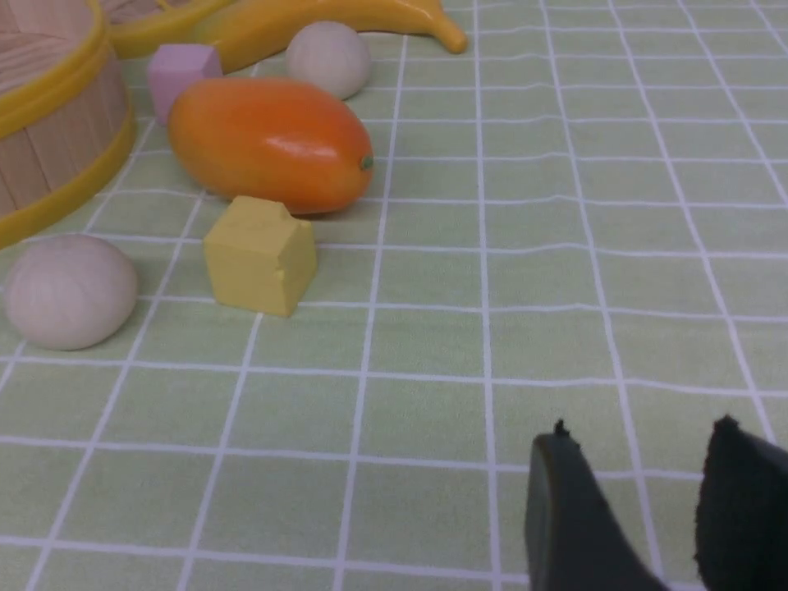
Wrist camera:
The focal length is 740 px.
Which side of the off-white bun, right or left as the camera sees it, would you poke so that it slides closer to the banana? left
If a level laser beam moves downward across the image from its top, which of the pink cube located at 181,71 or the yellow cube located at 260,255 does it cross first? the pink cube
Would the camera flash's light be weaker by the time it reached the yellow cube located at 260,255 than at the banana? no
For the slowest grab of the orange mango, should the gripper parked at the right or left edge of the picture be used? right
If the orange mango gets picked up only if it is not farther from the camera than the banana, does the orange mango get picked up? yes
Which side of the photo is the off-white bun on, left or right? left
